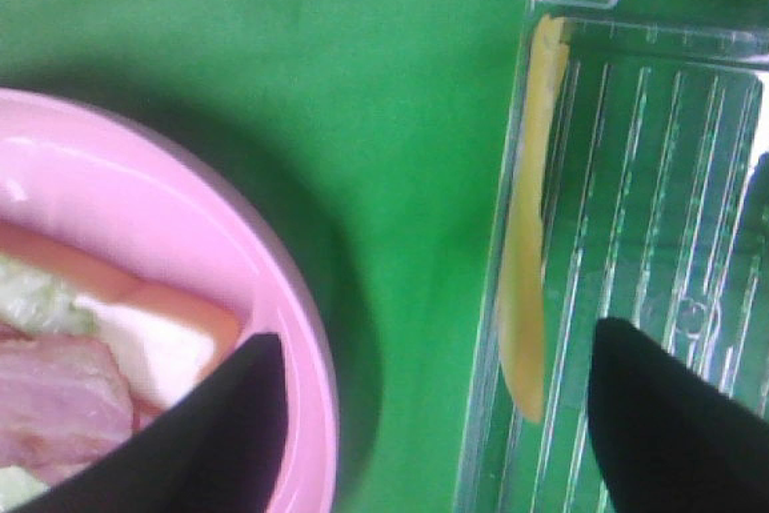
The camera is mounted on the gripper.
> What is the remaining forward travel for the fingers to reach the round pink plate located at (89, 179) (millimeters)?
115mm
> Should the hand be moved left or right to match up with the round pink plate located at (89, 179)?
left
